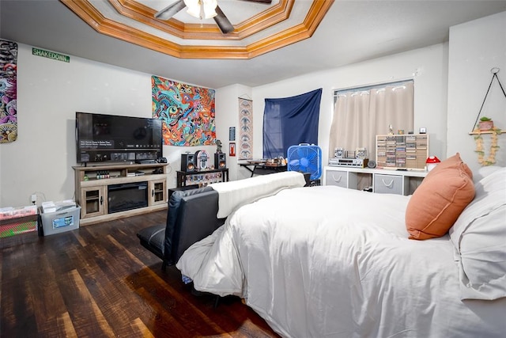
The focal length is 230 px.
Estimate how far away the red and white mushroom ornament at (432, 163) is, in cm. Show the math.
Edge pixels: (425, 168), (438, 157)
Actual span ≈ 19.4 cm
Span in pixels = √((438 − 425)² + (168 − 157)²) = 17 px
Depth = focal length × actual span / span in pixels = 230 × 19.4 / 17 = 262.5 cm
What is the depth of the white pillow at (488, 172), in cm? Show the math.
Edge pixels: (474, 182), (505, 166)
Actual span ≈ 23.6 cm
Span in pixels = √((505 − 474)² + (182 − 166)²) = 35 px
Depth = focal length × actual span / span in pixels = 230 × 23.6 / 35 = 155.1 cm
